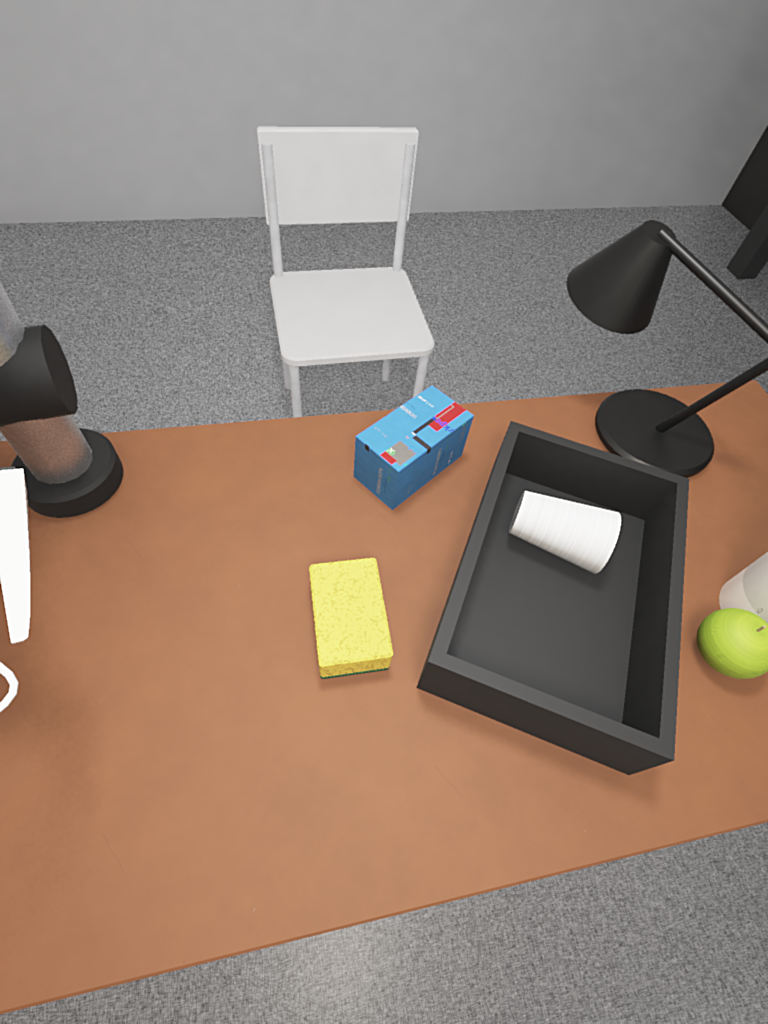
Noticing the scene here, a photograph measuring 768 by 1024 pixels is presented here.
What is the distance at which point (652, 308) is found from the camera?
618 millimetres

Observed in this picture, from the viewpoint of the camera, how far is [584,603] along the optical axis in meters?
0.55

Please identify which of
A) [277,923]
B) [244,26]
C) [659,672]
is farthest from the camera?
[244,26]

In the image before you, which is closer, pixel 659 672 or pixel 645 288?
pixel 659 672

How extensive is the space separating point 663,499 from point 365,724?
0.40 m

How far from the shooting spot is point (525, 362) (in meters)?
2.21

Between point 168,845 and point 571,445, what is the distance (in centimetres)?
53.0

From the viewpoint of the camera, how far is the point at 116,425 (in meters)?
1.84

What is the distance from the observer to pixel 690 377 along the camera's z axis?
7.358ft

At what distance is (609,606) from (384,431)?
303 millimetres

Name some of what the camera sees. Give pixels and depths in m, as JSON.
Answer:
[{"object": "box", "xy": [411, 446], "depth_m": 0.565}, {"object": "cup", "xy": [567, 529], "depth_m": 0.534}]

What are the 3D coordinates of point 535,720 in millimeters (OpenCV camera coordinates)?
(128, 176, 444)

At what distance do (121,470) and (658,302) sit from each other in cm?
272.2

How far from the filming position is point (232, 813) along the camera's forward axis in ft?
1.39

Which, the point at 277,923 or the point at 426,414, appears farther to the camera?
the point at 426,414

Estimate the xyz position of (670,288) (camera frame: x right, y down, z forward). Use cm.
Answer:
(143.3, -111.8, 262.7)

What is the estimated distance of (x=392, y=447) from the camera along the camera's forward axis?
1.845 ft

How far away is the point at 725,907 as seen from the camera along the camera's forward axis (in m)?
1.19
